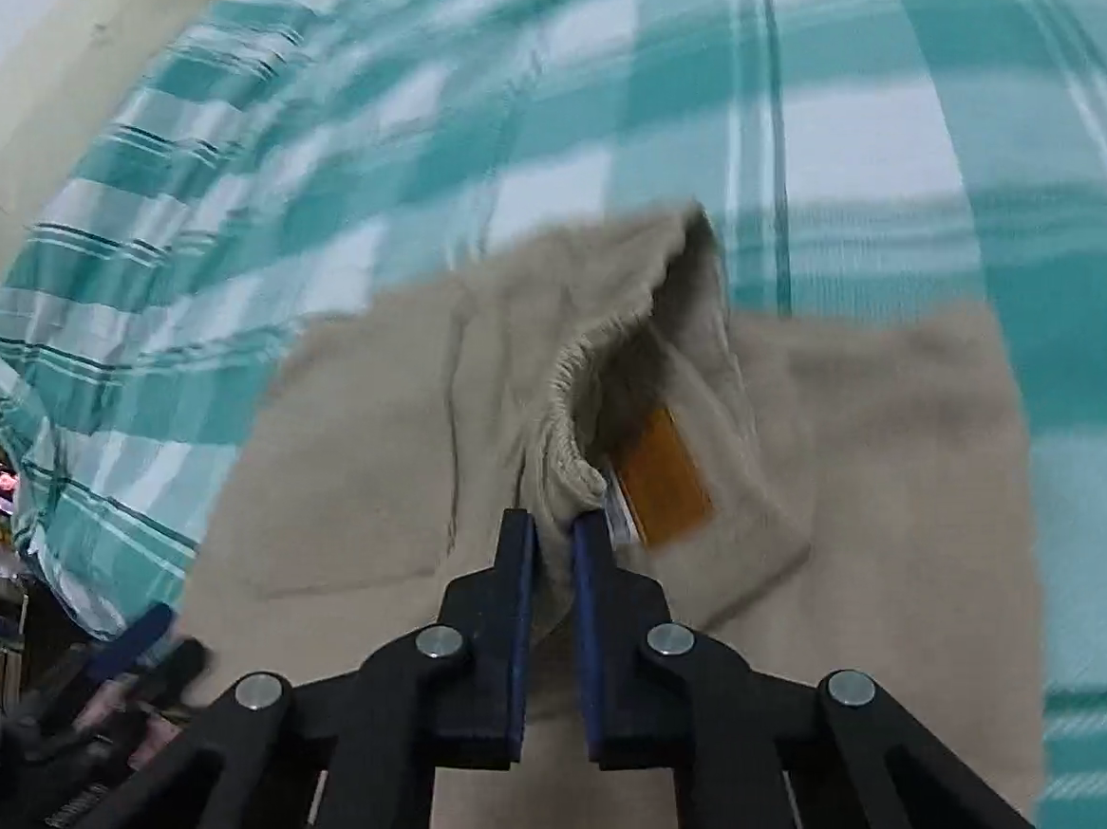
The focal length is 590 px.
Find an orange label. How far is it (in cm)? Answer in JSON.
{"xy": [669, 483], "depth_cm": 17.0}
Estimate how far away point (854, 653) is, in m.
0.132
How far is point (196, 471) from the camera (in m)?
0.388
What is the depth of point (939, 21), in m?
0.219
